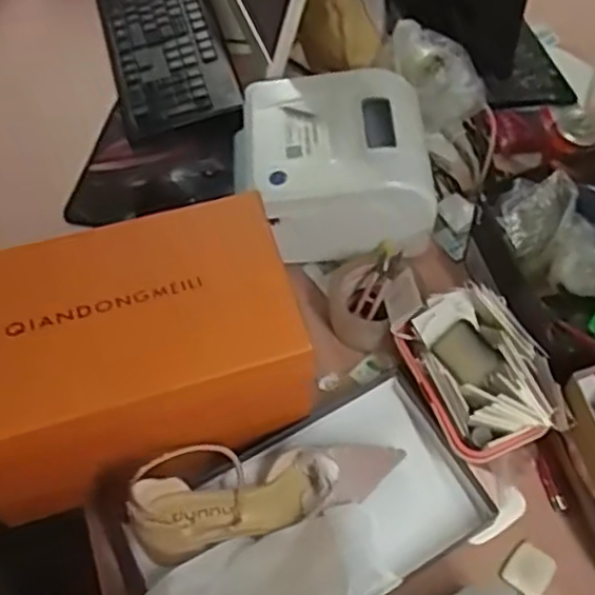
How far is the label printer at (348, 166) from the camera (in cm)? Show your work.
Endpoints: (234, 168), (432, 170)
Real span ≈ 21.3 cm
Span in pixels = √((432 − 234)² + (170 − 168)²) = 198 px
Focal length ≈ 720 px
Depth = focal length × real span ÷ span in pixels = 720 × 21.3 ÷ 198 = 77.5 cm
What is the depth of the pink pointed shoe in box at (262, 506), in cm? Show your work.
Endpoints: (134, 537), (398, 451)
Real span ≈ 24.7 cm
Span in pixels = √((398 − 134)² + (537 − 451)²) = 278 px
Depth = focal length × real span ÷ span in pixels = 720 × 24.7 ÷ 278 = 64.0 cm
